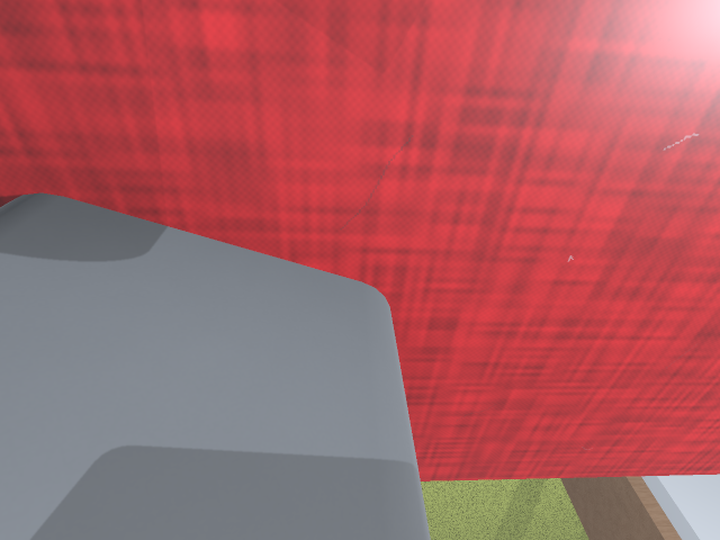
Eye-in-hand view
Please tell me the depth of the bin located at [191, 389] as seen from the camera. Answer: 6.8 cm
Compute the depth of pixel [519, 493] in camera coordinates. Answer: 217.1 cm
In the actual world, the bin located at [191, 389] is how far from pixel [196, 241]? Answer: 4.7 cm
What's the distance to pixel [546, 384] from the camera position? Answer: 15.2 cm
Compute the depth of pixel [242, 70] in camera coordinates. Answer: 8.0 cm
how far is it pixel [242, 70] to pixel [590, 446] Answer: 21.8 cm
